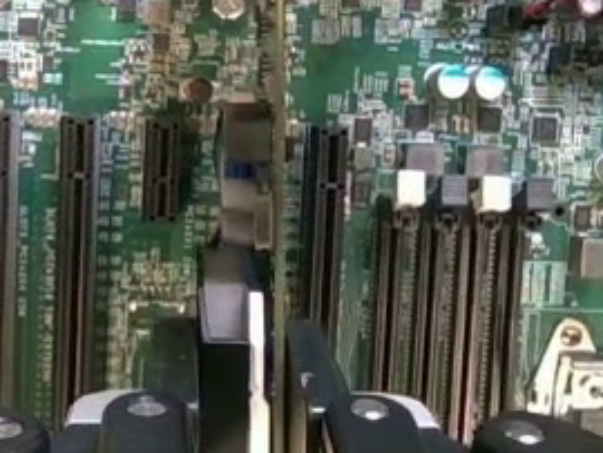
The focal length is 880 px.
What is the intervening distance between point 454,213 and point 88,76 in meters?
0.097

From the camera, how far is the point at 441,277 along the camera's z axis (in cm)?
23.4

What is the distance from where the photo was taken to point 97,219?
21.7 cm

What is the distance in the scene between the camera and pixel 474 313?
23.8cm

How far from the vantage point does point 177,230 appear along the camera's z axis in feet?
0.735

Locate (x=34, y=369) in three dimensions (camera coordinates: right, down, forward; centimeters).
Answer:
(-6.8, 3.6, 22.1)

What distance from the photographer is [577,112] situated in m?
0.236

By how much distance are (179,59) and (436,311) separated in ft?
0.301

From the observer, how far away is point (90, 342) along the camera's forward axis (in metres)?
0.221

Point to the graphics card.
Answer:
(235, 177)

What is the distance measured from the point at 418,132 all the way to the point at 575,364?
73 mm

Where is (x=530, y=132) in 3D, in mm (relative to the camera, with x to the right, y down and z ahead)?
(58, -25, 235)

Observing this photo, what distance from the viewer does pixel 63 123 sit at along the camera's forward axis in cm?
21.1

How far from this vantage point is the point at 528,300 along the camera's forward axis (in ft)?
0.794

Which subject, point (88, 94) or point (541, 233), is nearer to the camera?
point (88, 94)

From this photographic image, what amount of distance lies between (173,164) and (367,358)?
0.071 metres
